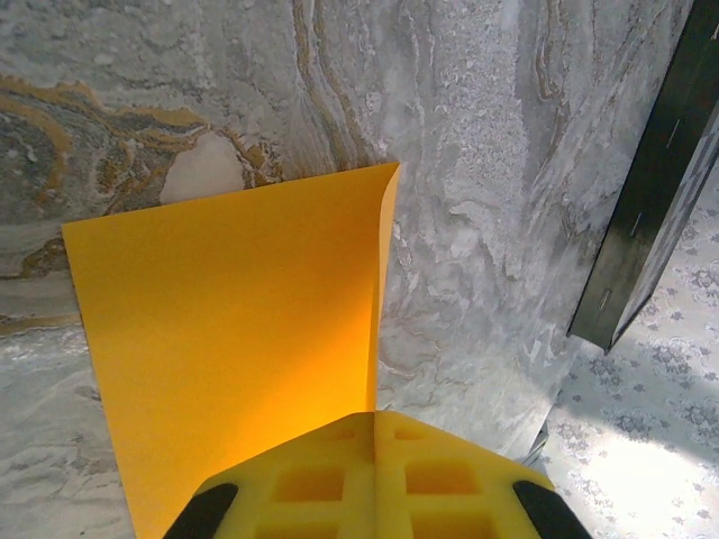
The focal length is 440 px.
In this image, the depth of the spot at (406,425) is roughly 8.2 centimetres.
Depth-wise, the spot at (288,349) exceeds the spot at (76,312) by 4.5 centimetres.
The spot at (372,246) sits 14.2 centimetres from the camera.
